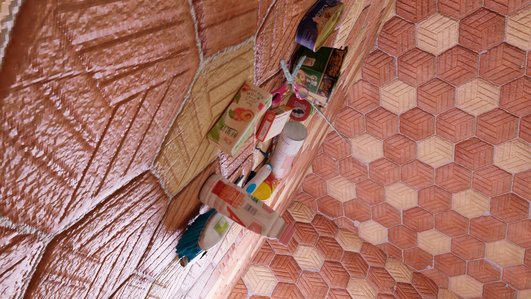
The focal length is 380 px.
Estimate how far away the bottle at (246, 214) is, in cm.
74.8
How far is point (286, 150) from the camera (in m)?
1.11
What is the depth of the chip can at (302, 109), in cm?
115.0
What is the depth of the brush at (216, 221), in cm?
84.3
